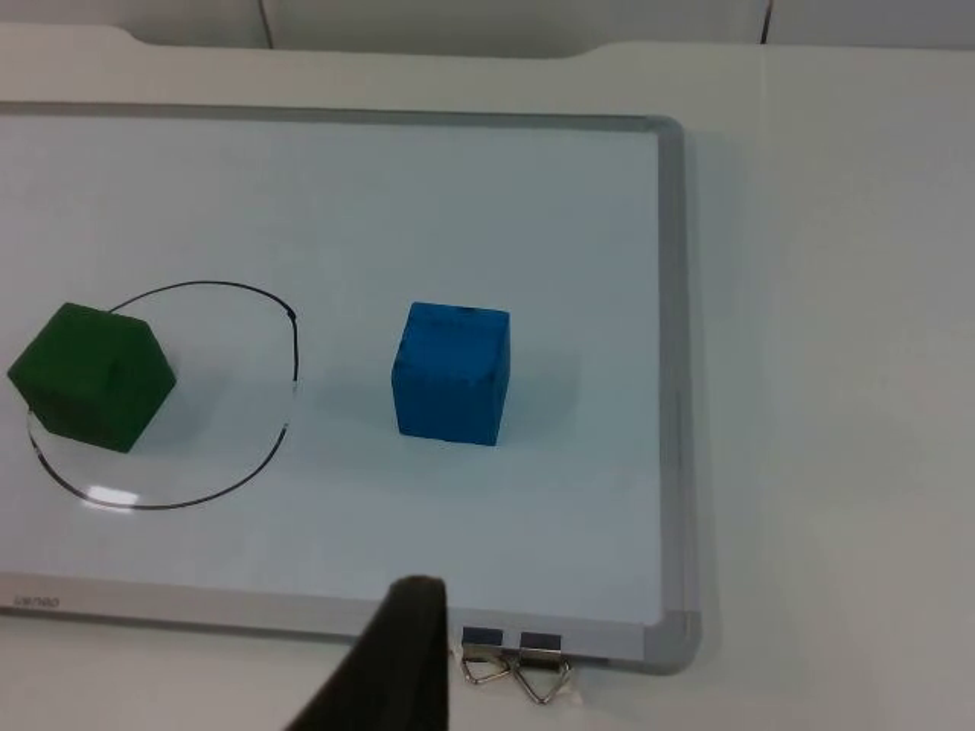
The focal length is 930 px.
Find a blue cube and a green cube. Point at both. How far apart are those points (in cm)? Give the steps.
Blue cube: pixel (453, 373), depth ≈ 42.7 cm
Green cube: pixel (92, 376), depth ≈ 44.0 cm
Offset in the image plane ≈ 17.0 cm
Depth offset = 44.0 - 42.7 = 1.3 cm
Straight-line distance = √(offset in the image plane² + depth offset²) = √(17.0² + 1.3²) = 17.0 cm
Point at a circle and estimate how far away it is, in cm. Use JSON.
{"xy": [291, 343], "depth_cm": 51.7}
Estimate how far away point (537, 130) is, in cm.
63.4
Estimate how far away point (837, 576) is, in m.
0.415
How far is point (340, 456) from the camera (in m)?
0.464
